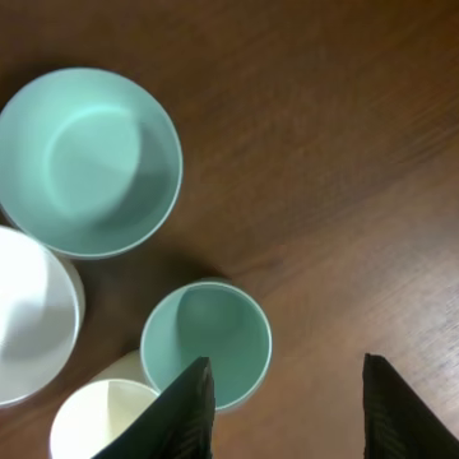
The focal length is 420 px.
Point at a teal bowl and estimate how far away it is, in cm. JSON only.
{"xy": [86, 145], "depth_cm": 30.2}
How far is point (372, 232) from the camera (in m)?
0.328
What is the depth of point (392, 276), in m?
0.331
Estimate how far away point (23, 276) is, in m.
0.301
